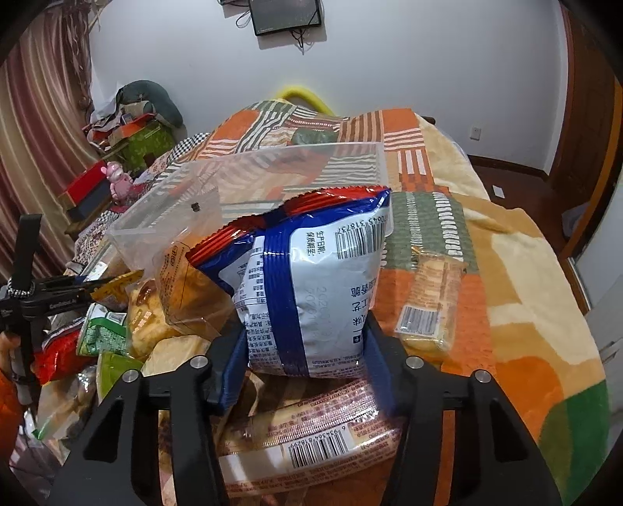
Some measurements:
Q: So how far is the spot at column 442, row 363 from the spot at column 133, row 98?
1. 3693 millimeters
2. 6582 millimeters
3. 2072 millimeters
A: 3
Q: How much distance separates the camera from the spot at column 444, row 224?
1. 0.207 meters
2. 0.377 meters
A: 1
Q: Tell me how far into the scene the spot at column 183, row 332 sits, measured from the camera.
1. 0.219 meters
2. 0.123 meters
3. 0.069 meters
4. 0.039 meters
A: 2
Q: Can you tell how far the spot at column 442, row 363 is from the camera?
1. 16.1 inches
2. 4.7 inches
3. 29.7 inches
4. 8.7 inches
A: 2
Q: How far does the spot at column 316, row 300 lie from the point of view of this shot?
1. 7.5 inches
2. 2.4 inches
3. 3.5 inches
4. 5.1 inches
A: 3
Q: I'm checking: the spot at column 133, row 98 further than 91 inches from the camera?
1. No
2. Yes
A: 1
